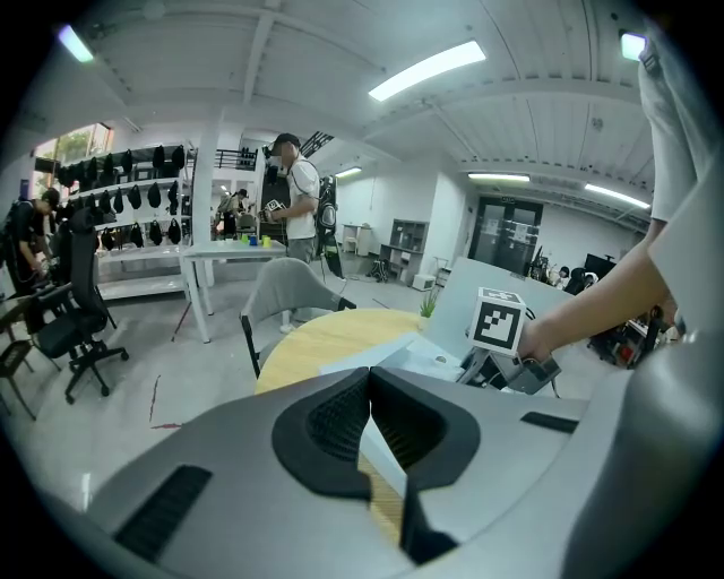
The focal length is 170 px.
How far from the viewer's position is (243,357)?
1.137 metres

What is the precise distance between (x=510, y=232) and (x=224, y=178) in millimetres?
9326

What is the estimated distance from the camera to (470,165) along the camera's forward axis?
2.792 m

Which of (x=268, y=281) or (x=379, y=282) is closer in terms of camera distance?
(x=268, y=281)

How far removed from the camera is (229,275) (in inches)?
96.56

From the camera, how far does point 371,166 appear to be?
3.925 meters

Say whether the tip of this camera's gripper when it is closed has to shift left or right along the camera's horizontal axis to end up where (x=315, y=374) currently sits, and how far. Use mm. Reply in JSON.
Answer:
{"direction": "left", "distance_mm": 105}

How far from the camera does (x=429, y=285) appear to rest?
10.943ft

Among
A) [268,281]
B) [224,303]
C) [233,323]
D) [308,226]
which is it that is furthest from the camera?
[224,303]

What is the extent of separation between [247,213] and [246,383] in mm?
3581

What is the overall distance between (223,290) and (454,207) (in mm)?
4670

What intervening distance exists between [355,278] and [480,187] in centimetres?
414.7

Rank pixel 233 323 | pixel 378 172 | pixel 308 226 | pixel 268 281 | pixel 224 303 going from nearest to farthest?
pixel 268 281, pixel 308 226, pixel 233 323, pixel 224 303, pixel 378 172

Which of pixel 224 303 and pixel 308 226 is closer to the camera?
pixel 308 226

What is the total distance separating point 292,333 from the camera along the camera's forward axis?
418 mm

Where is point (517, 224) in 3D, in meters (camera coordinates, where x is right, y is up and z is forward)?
(4.171, 1.707, 3.546)

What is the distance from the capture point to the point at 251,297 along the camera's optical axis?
67.9 cm

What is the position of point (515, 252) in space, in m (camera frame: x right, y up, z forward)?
(4.162, 0.951, 3.737)

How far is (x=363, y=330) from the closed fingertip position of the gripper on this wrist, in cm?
37.7

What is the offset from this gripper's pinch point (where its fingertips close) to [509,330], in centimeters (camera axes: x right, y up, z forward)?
(17.1, 0.0, 5.8)

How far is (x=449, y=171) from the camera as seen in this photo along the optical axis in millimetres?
2949

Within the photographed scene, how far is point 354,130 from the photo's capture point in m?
2.341

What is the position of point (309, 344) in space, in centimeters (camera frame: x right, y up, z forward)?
(-13.1, -13.9, 39.3)

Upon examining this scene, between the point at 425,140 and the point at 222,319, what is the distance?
13.404ft

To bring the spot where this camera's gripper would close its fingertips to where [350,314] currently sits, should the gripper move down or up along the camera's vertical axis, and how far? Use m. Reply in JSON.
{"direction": "down", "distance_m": 0.037}

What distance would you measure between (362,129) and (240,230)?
3178 mm

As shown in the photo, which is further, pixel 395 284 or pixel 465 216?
pixel 465 216
